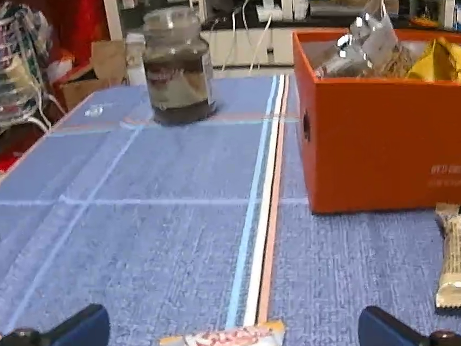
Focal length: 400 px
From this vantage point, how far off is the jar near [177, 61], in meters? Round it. About 0.41 m
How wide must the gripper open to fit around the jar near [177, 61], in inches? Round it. About 3 in
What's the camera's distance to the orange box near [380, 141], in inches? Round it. About 10 in
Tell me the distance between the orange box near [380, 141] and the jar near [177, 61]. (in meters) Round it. About 0.26 m
